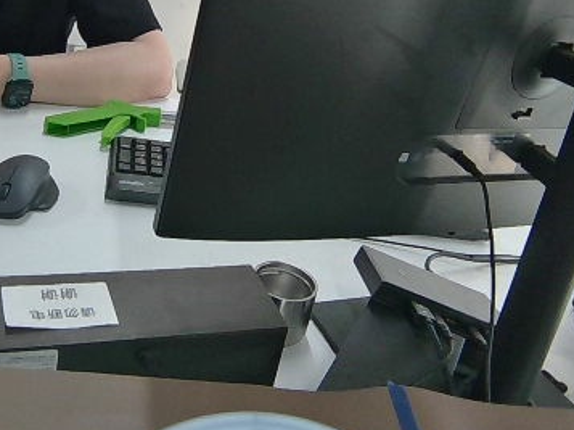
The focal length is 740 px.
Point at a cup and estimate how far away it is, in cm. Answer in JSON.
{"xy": [288, 285], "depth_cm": 64.5}
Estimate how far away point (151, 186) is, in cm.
83.4
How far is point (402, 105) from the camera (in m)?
0.518
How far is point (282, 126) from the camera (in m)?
0.499
